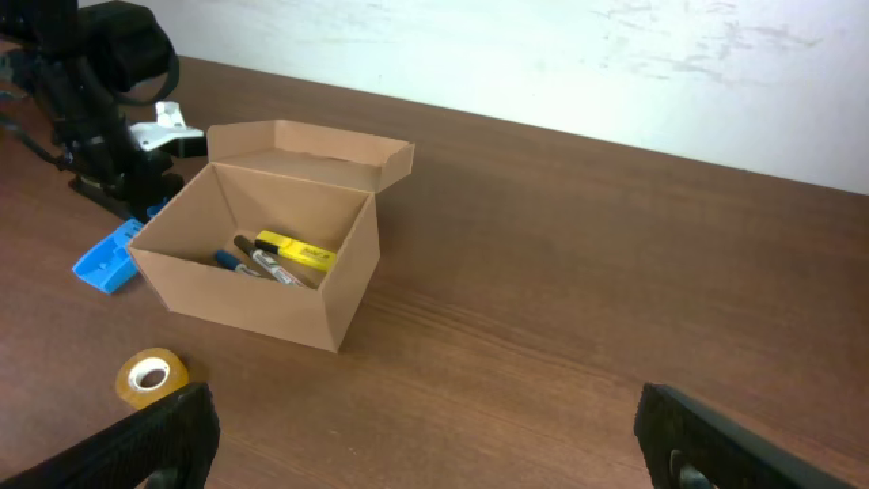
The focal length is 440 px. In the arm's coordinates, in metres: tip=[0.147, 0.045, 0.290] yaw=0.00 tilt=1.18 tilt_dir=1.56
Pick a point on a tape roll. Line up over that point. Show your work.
Tape roll: pixel (152, 375)
Going straight down, the gripper lands: below the picture
Error right in the picture ≈ -0.259 m
Error up in the picture ≈ 0.148 m
Picture right, in the arm's axes = (cos(yaw), sin(yaw)) = (cos(0.00), sin(0.00)) = (1.000, 0.000)
Picture up, in the arm's axes = (-sin(yaw), cos(yaw)) = (0.000, 1.000)
Move = error right × picture right + error up × picture up = -0.259 × (1.000, 0.000) + 0.148 × (0.000, 1.000) = (-0.259, 0.148) m
Target = tip + move = (0.147, 0.045) + (-0.259, 0.148) = (-0.112, 0.193) m
Length of the move = √((-0.259)² + 0.148²) = 0.298 m
Lined up already (within 0.02 m)? 0.298 ≥ 0.02, so no
